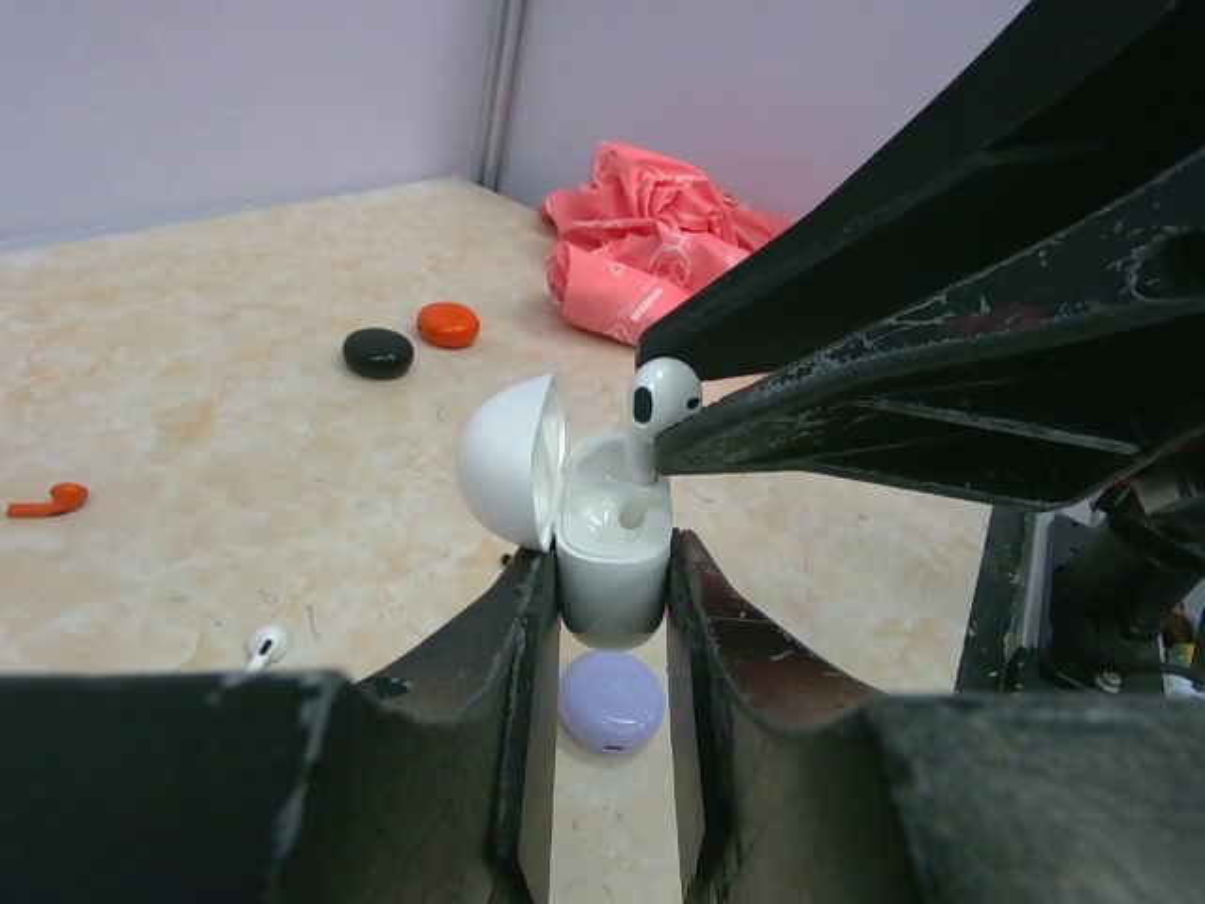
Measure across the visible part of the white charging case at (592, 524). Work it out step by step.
Real size ≈ 4.8 cm
Edges: (489, 399), (663, 609)
Size in pixels = √((663 - 489)² + (609 - 399)²) = 273 px
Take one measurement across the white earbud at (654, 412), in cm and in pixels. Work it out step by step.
Real size ≈ 2.0 cm
Edges: (625, 459), (685, 363)
Size in pixels = √((685 - 625)² + (459 - 363)²) = 113 px
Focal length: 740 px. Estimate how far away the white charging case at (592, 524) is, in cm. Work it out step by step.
Depth = focal length · real size / size in pixels = 740 · 4.8 / 273 = 13.0 cm
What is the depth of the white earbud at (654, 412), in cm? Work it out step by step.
Depth = focal length · real size / size in pixels = 740 · 2.0 / 113 = 13.1 cm
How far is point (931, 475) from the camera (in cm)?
13.5
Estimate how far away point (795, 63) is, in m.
0.741
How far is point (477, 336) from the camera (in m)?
0.605
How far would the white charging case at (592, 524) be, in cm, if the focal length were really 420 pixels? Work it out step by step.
Depth = focal length · real size / size in pixels = 420 · 4.8 / 273 = 7.4 cm
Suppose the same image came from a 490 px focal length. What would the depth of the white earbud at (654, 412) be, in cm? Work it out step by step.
Depth = focal length · real size / size in pixels = 490 · 2.0 / 113 = 8.7 cm
